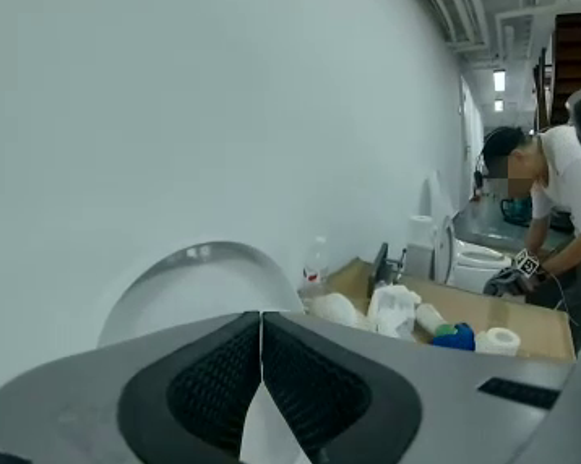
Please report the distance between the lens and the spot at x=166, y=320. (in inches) 11 inches
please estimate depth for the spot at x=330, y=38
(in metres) 0.72 metres
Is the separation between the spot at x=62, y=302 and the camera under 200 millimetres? No
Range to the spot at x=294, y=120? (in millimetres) 666 millimetres
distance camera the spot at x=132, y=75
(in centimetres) 34 centimetres
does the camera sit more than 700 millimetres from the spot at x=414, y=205 Yes
